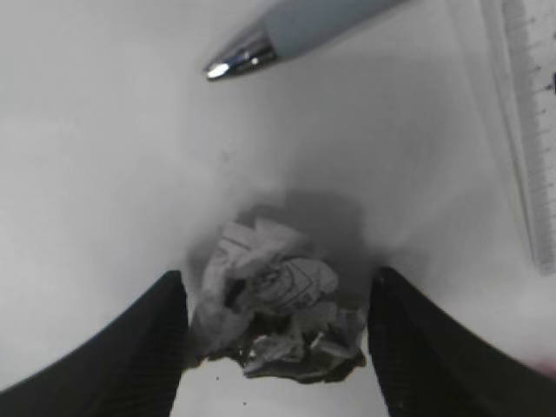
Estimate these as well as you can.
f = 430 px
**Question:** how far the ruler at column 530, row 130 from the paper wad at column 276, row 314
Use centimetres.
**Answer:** roughly 7.2 cm

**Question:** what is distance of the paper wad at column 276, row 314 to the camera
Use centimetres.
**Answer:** roughly 10.4 cm

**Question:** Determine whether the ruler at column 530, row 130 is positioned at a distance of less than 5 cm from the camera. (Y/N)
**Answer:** N

